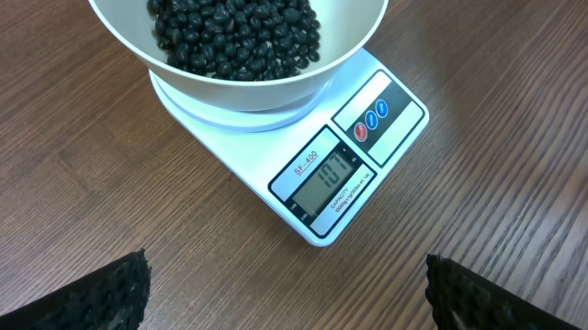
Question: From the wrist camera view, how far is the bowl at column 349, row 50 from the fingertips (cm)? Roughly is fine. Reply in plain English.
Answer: The distance separating the bowl at column 349, row 50 from the fingertips is 12 centimeters.

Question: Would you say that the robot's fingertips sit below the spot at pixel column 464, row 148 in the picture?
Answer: Yes.

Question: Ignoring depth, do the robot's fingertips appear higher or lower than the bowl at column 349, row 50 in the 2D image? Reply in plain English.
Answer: In the 2D image, the robot's fingertips appear lower than the bowl at column 349, row 50.

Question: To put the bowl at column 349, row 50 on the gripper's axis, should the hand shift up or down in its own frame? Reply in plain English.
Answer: In gripper coordinates, the vertical direction toward the bowl at column 349, row 50 is up.

